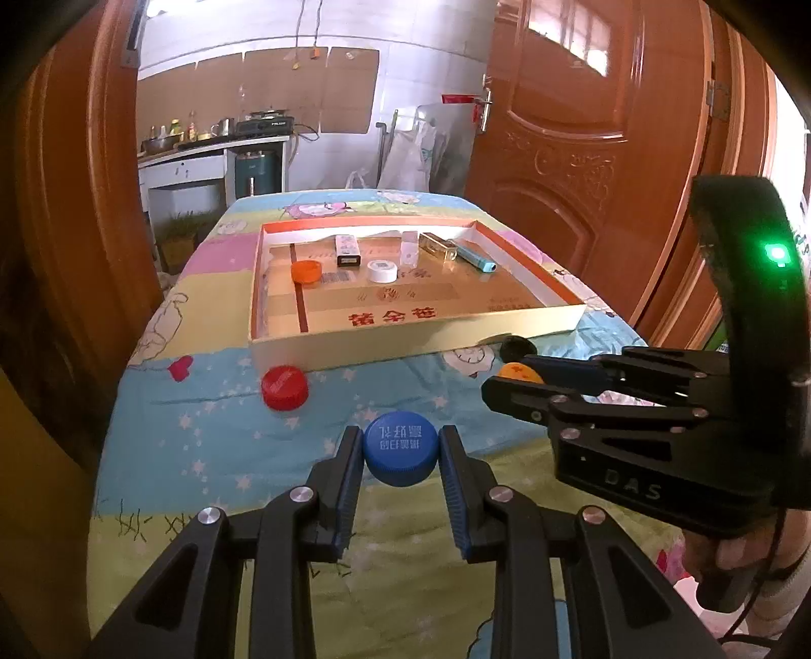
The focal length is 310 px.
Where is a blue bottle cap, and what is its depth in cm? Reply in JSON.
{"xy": [401, 442], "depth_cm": 11.2}
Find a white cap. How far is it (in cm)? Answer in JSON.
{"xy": [381, 270], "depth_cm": 28.1}
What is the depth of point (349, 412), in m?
0.185
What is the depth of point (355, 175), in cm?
123.3
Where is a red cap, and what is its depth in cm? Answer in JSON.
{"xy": [285, 392], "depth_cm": 17.5}
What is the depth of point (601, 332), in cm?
30.0
